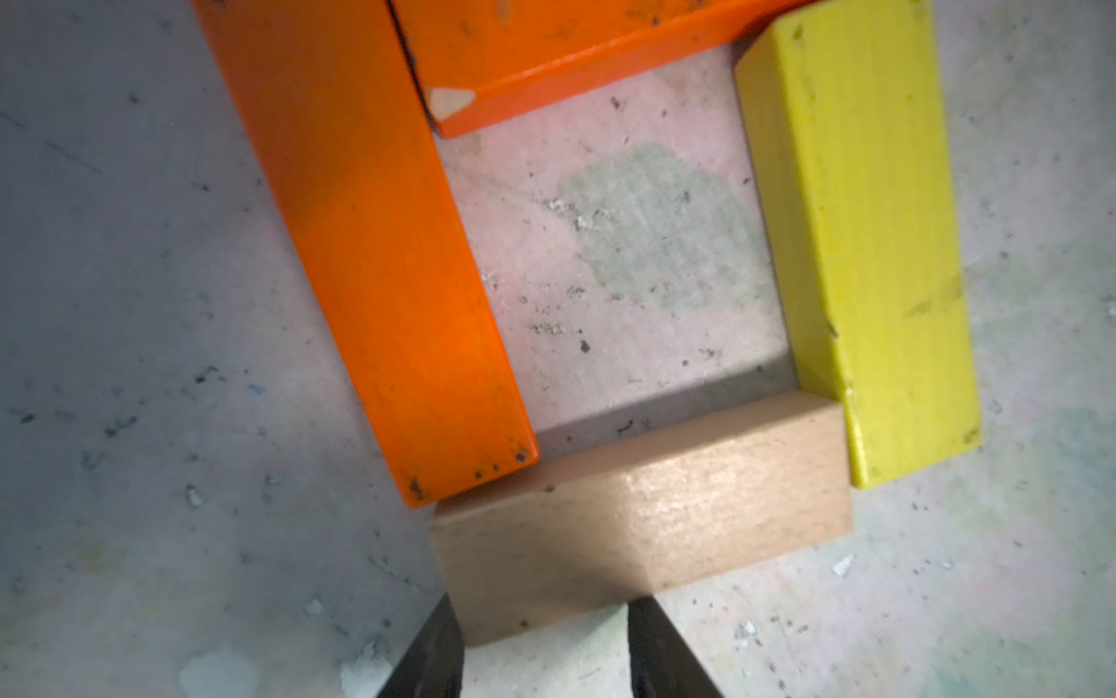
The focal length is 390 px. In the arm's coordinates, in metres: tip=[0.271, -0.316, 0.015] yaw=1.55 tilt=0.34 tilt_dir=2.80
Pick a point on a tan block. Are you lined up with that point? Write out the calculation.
Tan block: at (641, 527)
Spot straight below the gripper: (545, 595)
Gap right in the image ≈ 0.019 m
Gap up in the image ≈ 0.022 m
Image right, in the arm's axes = (cos(yaw), sin(yaw)) = (cos(1.55), sin(1.55)) = (0.021, 1.000)
Image up, in the arm's axes = (-sin(yaw), cos(yaw)) = (-1.000, 0.021)
Move = gap right × image right + gap up × image up = 0.019 × (0.021, 1.000) + 0.022 × (-1.000, 0.021) = (-0.022, 0.019) m
Goal = tip + move = (0.271, -0.316) + (-0.022, 0.019) = (0.249, -0.297) m
Distance to move = √((-0.022)² + 0.019²) = 0.029 m
Lined up (within 0.02 m)? 0.029 ≥ 0.02, so no
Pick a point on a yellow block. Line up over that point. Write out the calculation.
Yellow block: at (858, 242)
Spot straight below the gripper: (545, 595)
Gap right in the image ≈ 0.060 m
Gap up in the image ≈ 0.076 m
Image right, in the arm's axes = (cos(yaw), sin(yaw)) = (cos(1.55), sin(1.55)) = (0.021, 1.000)
Image up, in the arm's axes = (-sin(yaw), cos(yaw)) = (-1.000, 0.021)
Move = gap right × image right + gap up × image up = 0.060 × (0.021, 1.000) + 0.076 × (-1.000, 0.021) = (-0.075, 0.062) m
Goal = tip + move = (0.271, -0.316) + (-0.075, 0.062) = (0.196, -0.254) m
Distance to move = √((-0.075)² + 0.062²) = 0.097 m
Lined up before moving (within 0.02 m)? 0.097 ≥ 0.02, so no
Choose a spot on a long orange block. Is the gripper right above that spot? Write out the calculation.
Long orange block: at (375, 253)
Spot straight below the gripper: (545, 595)
Gap right in the image ≈ -0.031 m
Gap up in the image ≈ 0.073 m
Image right, in the arm's axes = (cos(yaw), sin(yaw)) = (cos(1.55), sin(1.55)) = (0.021, 1.000)
Image up, in the arm's axes = (-sin(yaw), cos(yaw)) = (-1.000, 0.021)
Move = gap right × image right + gap up × image up = -0.031 × (0.021, 1.000) + 0.073 × (-1.000, 0.021) = (-0.074, -0.029) m
Goal = tip + move = (0.271, -0.316) + (-0.074, -0.029) = (0.197, -0.345) m
Distance to move = √((-0.074)² + (-0.029)²) = 0.079 m
Lined up (within 0.02 m)? 0.079 ≥ 0.02, so no
